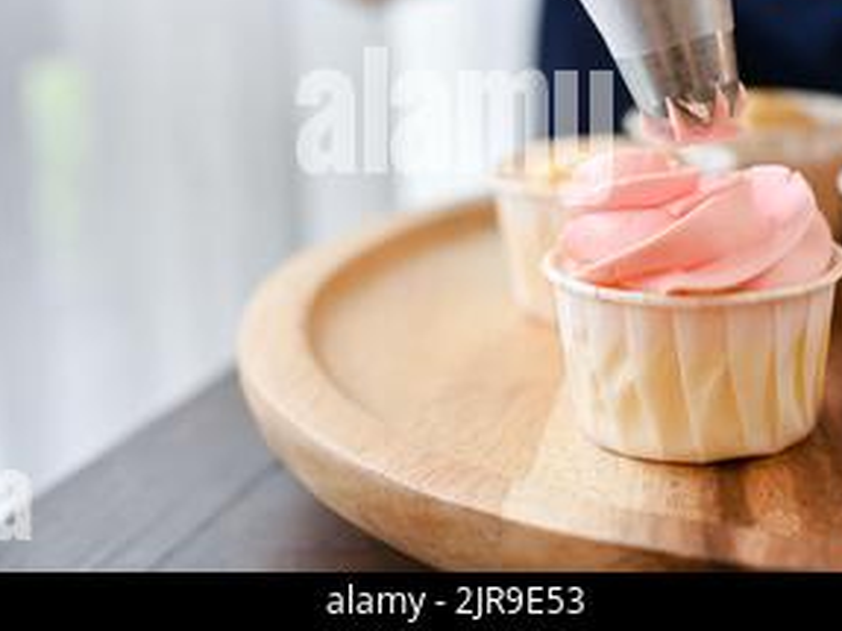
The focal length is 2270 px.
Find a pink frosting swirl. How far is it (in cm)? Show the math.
Location: (690, 227)
Edges: (570, 218), (831, 239)
Size in the image = sqrt((831 - 570)^2 + (239 - 218)^2) = 262 px
Real size: about 5.9 cm
Distance = focal length * real size / size in the image = 2270 * 5.9 / 262 = 51.1 cm
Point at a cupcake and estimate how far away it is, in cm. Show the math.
Location: (693, 306)
Edges: (649, 151), (734, 456)
Size in the image = sqrt((734 - 649)^2 + (456 - 151)^2) = 317 px
Real size: about 7.1 cm
Distance = focal length * real size / size in the image = 2270 * 7.1 / 317 = 50.8 cm
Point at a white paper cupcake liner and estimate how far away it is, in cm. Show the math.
Location: (696, 368)
Edges: (564, 368), (825, 365)
Size in the image = sqrt((825 - 564)^2 + (368 - 365)^2) = 261 px
Real size: about 5.9 cm
Distance = focal length * real size / size in the image = 2270 * 5.9 / 261 = 51.3 cm
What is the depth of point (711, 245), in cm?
50.7
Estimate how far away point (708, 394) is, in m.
0.507
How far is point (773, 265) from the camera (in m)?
0.510
